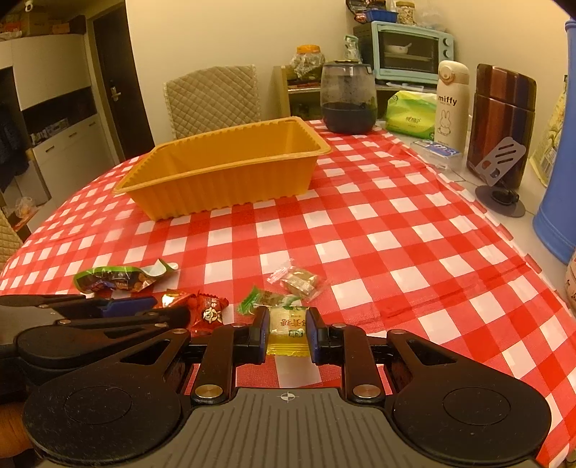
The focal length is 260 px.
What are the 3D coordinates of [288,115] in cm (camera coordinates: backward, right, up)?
(-102.5, 0.7, 55.8)

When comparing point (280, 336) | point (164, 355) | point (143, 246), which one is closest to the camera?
point (164, 355)

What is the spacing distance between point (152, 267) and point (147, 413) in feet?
0.68

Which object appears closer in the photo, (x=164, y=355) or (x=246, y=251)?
(x=164, y=355)

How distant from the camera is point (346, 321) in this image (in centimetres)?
19.5

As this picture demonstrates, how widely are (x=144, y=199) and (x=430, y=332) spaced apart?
33.9 cm

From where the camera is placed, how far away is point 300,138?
16.00 inches

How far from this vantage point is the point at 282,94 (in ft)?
3.38

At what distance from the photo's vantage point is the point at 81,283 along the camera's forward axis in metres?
0.21

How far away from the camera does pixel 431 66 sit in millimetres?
955

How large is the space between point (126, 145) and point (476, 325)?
3607 millimetres

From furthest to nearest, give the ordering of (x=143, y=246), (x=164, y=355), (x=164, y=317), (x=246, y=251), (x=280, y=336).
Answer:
(x=143, y=246) > (x=246, y=251) > (x=164, y=317) > (x=280, y=336) > (x=164, y=355)

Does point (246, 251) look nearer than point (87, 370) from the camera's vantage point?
No

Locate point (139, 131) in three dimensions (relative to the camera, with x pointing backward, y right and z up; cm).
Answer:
(-264.8, -176.1, 140.3)

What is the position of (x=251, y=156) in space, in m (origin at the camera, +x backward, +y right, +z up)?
(-0.462, -0.065, 0.166)

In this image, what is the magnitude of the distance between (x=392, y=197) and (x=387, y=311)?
180 millimetres

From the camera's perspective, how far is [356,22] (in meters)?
1.03

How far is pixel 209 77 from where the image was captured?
100.5 cm

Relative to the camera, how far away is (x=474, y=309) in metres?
0.18

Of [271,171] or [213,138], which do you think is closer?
[271,171]

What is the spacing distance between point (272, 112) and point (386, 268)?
134.2cm

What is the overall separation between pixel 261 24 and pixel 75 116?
2.34 metres

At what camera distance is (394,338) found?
0.276ft
